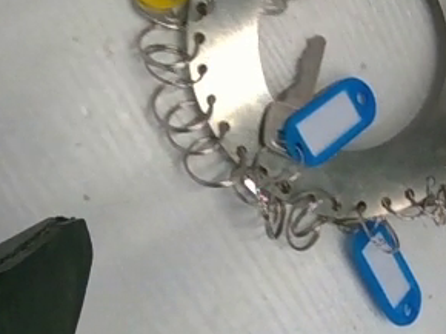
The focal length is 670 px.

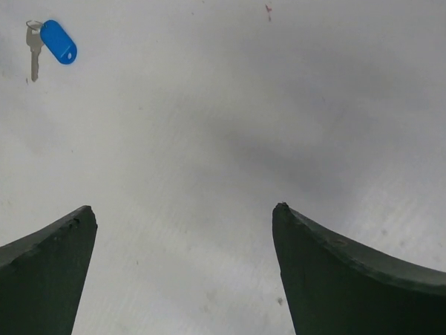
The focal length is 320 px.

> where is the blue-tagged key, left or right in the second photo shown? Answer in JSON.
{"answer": "left"}
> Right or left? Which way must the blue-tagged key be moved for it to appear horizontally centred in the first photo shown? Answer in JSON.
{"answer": "left"}
